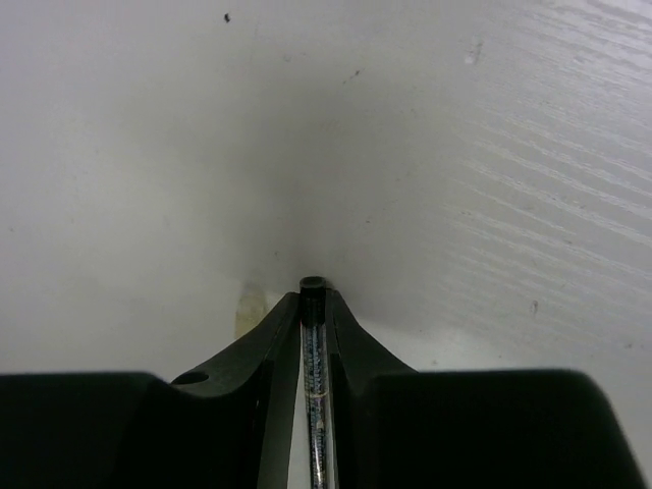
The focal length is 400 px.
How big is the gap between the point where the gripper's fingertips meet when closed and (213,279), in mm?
45

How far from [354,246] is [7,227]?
16.9 cm

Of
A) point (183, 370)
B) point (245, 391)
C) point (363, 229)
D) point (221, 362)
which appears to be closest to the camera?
point (245, 391)

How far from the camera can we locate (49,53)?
0.149m

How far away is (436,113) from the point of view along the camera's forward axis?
0.118 metres

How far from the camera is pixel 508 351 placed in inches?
5.43

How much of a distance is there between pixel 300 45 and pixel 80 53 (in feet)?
0.279

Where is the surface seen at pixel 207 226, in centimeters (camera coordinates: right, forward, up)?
(-4.7, 15.6, 0.8)

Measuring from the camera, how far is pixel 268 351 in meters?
0.089

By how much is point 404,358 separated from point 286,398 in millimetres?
63

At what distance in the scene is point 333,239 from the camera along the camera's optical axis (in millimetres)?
142

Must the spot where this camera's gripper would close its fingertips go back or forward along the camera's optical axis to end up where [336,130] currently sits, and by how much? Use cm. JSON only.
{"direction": "back", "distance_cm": 2.1}

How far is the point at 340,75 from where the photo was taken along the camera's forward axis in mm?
122

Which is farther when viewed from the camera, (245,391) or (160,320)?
(160,320)

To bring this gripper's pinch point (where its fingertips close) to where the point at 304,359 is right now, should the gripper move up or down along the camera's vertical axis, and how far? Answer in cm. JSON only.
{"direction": "down", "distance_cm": 2.4}

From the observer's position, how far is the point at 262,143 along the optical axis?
0.137m

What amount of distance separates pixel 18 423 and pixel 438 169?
0.378 ft

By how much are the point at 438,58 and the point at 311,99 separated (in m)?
0.040

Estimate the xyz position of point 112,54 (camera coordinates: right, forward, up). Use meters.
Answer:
(-0.077, 0.141, 0.069)

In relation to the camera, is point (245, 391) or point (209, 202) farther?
point (209, 202)

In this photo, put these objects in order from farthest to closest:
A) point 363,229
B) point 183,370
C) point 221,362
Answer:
1. point 183,370
2. point 363,229
3. point 221,362

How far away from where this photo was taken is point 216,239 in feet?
0.514

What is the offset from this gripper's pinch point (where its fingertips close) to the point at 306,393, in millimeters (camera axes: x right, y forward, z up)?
(-4, 14, -40)

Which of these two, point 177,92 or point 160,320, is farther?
point 160,320

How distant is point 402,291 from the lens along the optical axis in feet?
0.464

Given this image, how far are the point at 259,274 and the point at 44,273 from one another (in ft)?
0.386

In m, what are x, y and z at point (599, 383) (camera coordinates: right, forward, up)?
(0.090, 0.133, -0.045)
